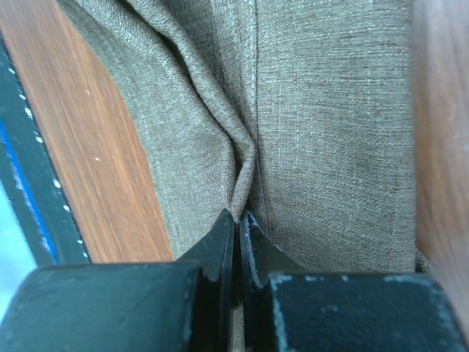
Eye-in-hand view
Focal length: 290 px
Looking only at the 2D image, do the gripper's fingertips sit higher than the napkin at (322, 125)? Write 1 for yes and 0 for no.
0
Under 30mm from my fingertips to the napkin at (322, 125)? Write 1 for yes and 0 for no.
0
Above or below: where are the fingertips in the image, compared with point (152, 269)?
above
